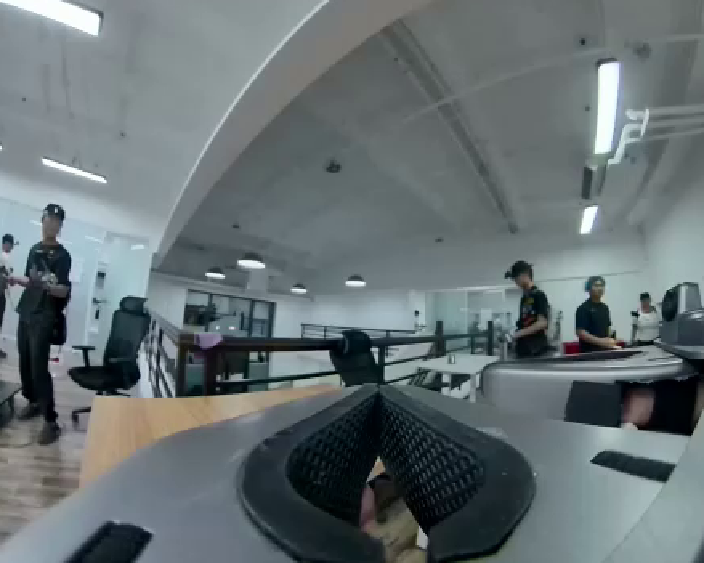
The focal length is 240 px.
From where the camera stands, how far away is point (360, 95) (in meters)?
2.18

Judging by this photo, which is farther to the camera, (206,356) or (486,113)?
(486,113)

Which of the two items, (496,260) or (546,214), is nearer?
(546,214)

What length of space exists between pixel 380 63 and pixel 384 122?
79.4cm

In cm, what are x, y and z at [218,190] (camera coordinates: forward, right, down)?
(398.0, -245.0, -163.3)

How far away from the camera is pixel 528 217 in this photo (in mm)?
4203

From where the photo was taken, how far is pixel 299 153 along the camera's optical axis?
3.14m

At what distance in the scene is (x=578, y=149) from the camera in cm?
213.3

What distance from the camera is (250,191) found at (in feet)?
13.37

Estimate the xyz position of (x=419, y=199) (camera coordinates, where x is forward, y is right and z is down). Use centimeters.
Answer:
(419.1, 123.3, -151.2)

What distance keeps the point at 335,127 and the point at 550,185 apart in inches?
137.06

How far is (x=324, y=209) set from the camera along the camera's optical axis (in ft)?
15.49

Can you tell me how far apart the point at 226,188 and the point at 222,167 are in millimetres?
2774

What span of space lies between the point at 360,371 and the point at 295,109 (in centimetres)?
279.9

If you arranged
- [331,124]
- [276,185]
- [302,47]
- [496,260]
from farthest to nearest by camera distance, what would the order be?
1. [496,260]
2. [276,185]
3. [331,124]
4. [302,47]

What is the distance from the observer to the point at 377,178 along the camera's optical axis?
364.7 centimetres

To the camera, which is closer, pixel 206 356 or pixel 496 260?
pixel 206 356

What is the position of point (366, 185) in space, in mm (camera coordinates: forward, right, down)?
(3848, 228, -1612)

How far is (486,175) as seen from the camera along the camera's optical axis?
3149 millimetres

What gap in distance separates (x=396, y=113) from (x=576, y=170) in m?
2.83

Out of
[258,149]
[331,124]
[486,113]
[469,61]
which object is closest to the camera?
[469,61]

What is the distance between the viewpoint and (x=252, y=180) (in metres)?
3.77

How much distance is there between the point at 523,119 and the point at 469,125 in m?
0.65
